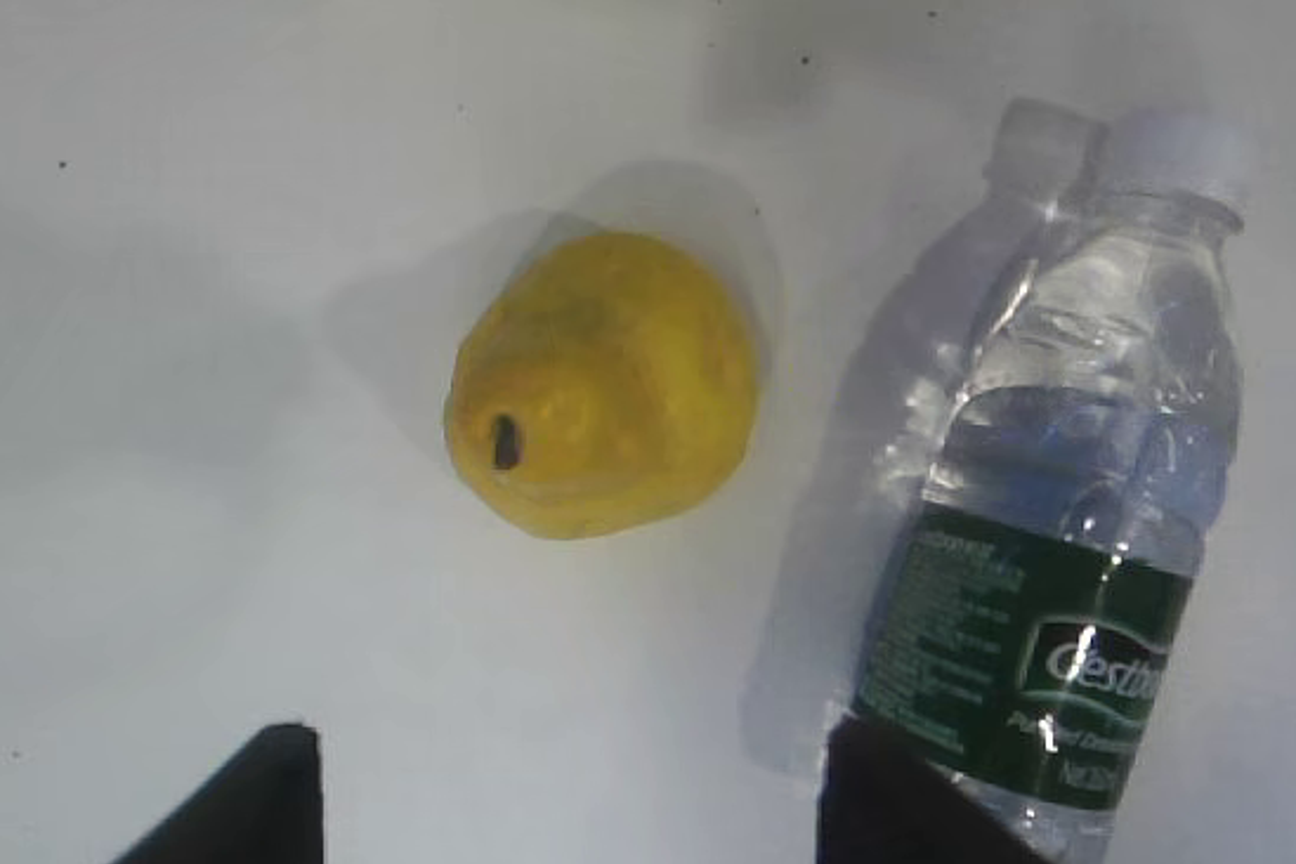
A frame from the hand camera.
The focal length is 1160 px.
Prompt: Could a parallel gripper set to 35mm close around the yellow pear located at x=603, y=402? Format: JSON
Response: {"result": false}

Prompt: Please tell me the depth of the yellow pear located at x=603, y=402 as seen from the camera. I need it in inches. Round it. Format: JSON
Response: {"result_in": 9}

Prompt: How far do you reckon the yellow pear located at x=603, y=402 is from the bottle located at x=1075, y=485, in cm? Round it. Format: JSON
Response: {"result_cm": 10}

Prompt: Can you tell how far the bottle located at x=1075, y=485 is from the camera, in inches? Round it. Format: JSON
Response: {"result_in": 10}

